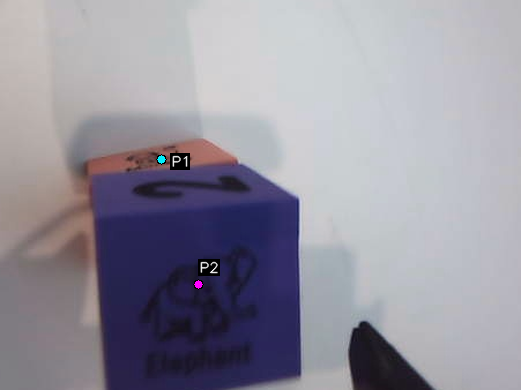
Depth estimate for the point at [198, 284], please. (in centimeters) 12.4
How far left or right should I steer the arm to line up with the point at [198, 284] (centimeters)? right by 0.6
